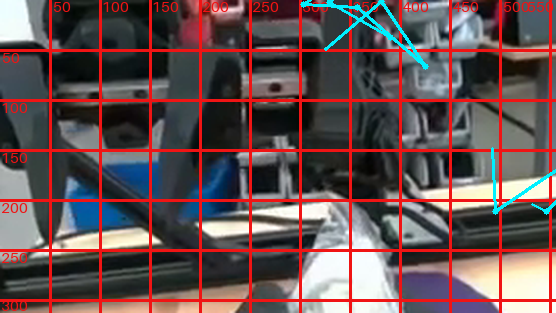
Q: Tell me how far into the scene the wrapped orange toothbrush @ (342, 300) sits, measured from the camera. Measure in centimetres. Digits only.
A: 8.7
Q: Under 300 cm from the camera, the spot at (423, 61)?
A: Yes.
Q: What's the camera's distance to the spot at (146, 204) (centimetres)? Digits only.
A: 58.4
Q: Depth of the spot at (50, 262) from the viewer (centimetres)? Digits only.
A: 64.1
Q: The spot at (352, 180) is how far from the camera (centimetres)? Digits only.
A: 60.5
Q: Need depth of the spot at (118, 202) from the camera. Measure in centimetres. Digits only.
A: 57.9
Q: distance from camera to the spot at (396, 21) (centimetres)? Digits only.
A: 214.7
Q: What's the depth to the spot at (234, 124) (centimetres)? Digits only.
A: 29.2
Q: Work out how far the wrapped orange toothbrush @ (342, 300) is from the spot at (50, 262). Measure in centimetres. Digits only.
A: 60.8
